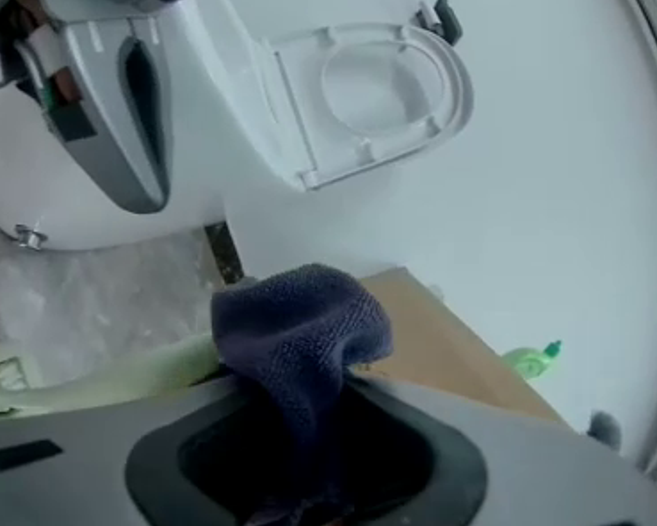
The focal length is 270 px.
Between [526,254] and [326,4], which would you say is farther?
[526,254]

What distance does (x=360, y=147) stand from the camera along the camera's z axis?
1.880 ft

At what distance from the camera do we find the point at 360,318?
0.10 metres

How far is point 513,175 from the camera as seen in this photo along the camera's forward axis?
2.751 feet

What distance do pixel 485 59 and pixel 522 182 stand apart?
0.47 m

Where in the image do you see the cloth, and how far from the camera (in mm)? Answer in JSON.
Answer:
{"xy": [298, 336], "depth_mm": 86}

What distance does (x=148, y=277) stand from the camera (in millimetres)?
583

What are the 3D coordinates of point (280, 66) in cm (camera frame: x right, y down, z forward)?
(-10.6, -44.1, 51.0)

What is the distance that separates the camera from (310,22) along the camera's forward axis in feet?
2.39

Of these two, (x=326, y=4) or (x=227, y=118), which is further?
(x=326, y=4)

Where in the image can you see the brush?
[109,380]

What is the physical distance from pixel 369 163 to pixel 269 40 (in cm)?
37.7

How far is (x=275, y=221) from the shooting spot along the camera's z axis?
90.4 centimetres

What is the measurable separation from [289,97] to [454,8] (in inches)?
32.34

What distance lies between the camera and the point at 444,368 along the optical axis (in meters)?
0.37

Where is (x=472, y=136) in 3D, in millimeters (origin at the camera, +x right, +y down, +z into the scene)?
(506, -427, 814)

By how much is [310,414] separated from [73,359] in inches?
19.51

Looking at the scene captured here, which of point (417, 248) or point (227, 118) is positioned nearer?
point (227, 118)

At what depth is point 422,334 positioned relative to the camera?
47.3cm
